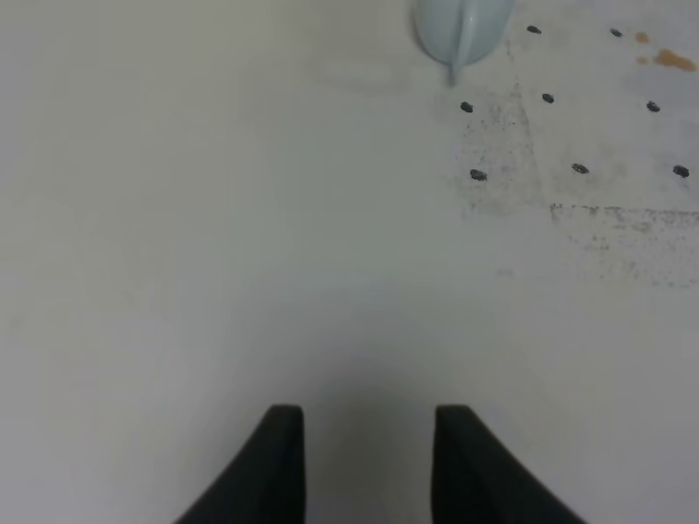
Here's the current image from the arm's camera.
**How far is the handle at x=464, y=49 from where the fingertips are?**
40.9cm

